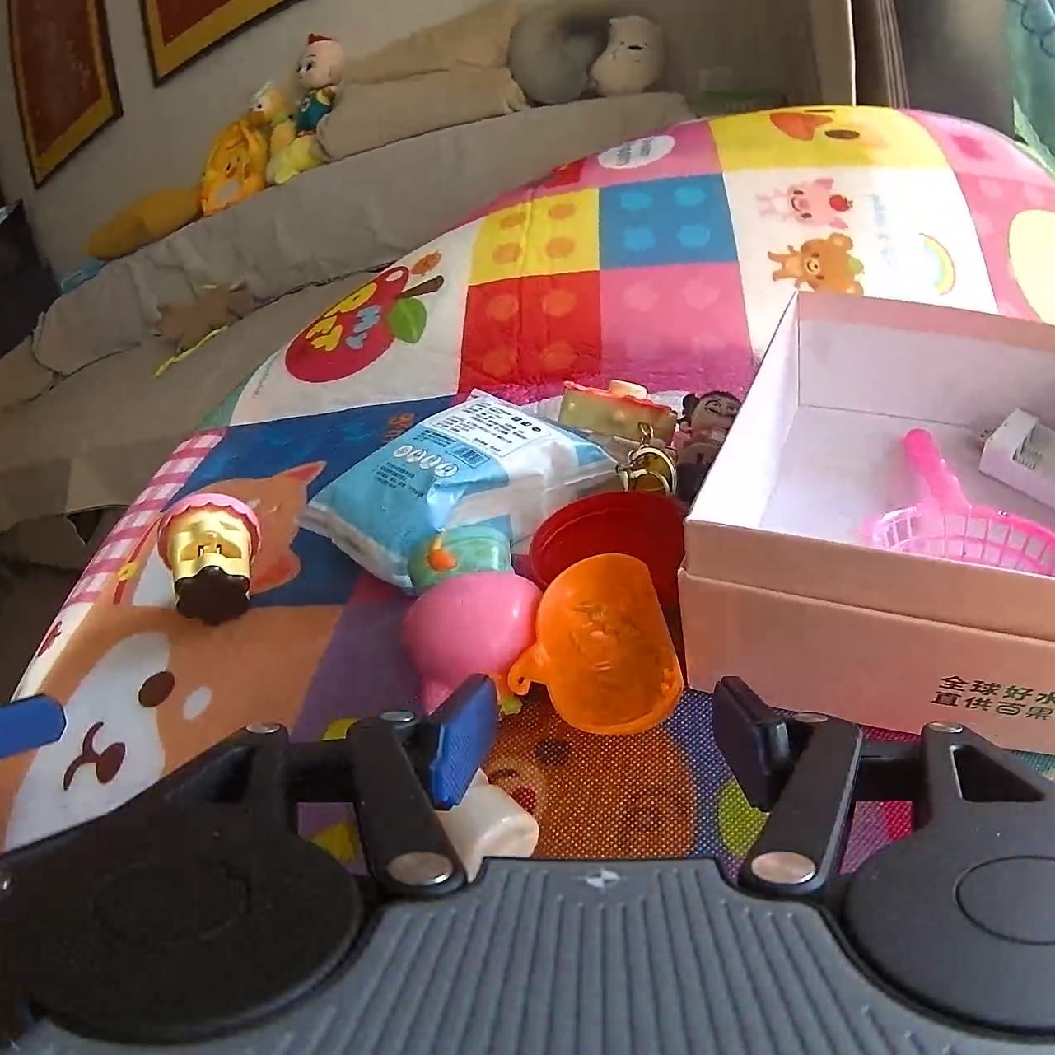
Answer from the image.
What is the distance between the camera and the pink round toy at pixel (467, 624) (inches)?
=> About 7.4 in.
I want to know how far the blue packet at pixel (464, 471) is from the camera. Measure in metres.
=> About 0.236 m.
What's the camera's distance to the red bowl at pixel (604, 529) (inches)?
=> Roughly 9.5 in.
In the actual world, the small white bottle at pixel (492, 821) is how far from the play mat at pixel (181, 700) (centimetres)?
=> 16.9 cm
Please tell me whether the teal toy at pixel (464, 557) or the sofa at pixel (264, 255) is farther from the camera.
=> My answer is the sofa.
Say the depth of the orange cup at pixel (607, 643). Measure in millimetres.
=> That's 182 mm.
